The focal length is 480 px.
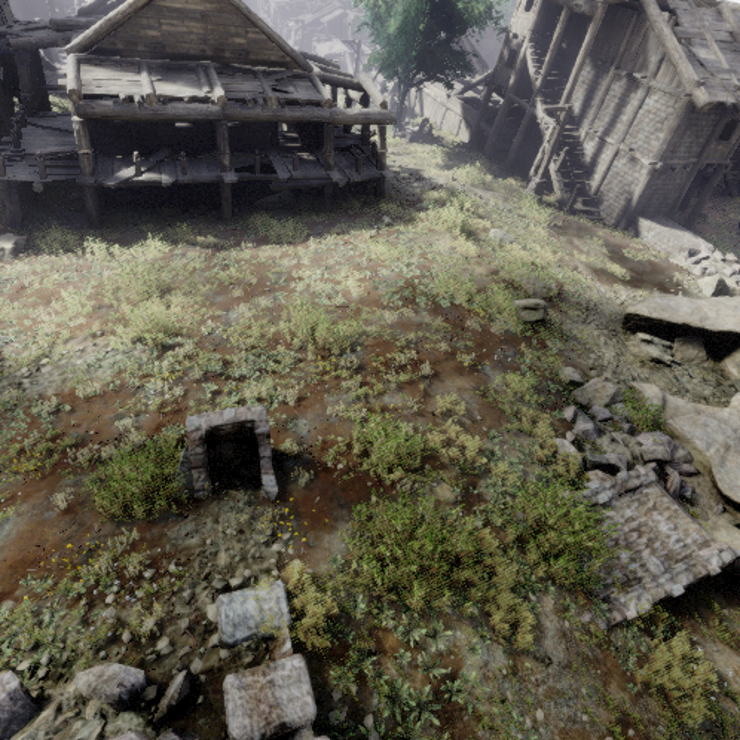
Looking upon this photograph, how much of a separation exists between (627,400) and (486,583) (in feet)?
22.6

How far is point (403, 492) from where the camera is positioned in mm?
8510

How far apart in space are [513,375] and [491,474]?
3.07m

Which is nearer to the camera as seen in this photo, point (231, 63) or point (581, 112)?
point (231, 63)

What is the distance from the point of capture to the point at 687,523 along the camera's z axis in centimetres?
909

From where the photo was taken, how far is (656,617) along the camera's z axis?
7787 millimetres

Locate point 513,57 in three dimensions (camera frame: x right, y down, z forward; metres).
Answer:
(8.53, -18.71, 27.09)

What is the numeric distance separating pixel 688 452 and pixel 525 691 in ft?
23.8

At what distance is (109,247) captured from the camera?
15885 mm

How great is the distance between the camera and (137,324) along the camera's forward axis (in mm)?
12381

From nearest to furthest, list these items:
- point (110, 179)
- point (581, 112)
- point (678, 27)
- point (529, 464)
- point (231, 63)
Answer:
point (529, 464) < point (110, 179) < point (231, 63) < point (678, 27) < point (581, 112)

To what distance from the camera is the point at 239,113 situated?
16.5 m

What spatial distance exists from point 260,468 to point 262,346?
4.40 metres

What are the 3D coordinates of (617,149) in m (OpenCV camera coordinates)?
(12.50, -11.23, 23.39)

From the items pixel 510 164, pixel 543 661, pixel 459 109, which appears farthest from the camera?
pixel 459 109

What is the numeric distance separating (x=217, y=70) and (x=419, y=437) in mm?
16237

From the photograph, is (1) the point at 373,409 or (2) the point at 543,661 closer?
(2) the point at 543,661

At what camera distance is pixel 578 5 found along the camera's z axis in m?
21.8

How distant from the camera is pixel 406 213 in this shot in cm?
1920

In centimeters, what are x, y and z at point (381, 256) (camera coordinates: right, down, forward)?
(36, -387, 1574)

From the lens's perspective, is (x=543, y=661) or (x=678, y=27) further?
(x=678, y=27)

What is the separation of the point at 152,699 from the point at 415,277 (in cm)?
1173

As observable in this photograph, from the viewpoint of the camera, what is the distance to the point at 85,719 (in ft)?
17.3
